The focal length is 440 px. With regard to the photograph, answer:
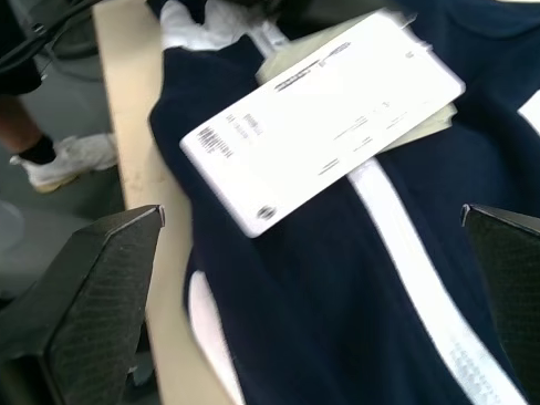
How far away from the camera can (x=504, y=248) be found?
8.4 cm

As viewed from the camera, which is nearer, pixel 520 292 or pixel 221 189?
pixel 520 292

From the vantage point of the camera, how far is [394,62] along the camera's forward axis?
205 millimetres

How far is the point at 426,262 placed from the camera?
18.2 cm

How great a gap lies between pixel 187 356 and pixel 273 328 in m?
0.038

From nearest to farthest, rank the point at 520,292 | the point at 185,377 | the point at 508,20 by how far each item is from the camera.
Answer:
the point at 520,292, the point at 185,377, the point at 508,20

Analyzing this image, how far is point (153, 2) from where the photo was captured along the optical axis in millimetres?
294

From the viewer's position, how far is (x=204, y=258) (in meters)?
0.190

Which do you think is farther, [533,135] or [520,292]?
[533,135]

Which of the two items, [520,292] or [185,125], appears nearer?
[520,292]

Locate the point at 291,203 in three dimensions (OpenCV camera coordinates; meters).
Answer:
(0.009, 0.000, 0.179)

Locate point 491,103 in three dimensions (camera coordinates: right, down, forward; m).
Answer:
(0.114, -0.051, 0.219)

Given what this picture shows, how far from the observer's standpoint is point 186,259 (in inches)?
7.93

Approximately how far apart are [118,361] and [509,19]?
0.943 ft

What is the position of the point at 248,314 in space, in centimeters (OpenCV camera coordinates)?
(-0.9, 4.5, 17.9)

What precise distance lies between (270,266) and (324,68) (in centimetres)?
9.6

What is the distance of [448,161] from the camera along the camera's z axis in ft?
0.675

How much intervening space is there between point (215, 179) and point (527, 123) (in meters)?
0.153

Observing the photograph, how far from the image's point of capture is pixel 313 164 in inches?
7.32

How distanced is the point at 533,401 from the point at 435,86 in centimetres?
15.7

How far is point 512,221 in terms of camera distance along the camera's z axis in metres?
0.081

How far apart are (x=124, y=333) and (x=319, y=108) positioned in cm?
14.3

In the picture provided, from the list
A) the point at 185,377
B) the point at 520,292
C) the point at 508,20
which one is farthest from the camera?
the point at 508,20
